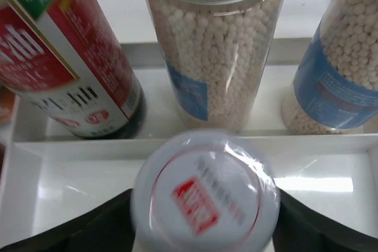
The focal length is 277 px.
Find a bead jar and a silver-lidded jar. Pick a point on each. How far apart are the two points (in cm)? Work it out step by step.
Bead jar: at (214, 57), depth ~ 12.1 cm
Silver-lidded jar: at (206, 202), depth ~ 10.6 cm
Difference in the image plane ~ 6.1 cm
Depth difference = 12.1 - 10.6 = 1.5 cm
Total distance = sqrt(difference in the image plane**2 + depth difference**2) = sqrt(6.1**2 + 1.5**2) = 6.3 cm
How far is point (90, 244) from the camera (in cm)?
9.1
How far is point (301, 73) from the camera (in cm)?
17.0
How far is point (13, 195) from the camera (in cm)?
19.0
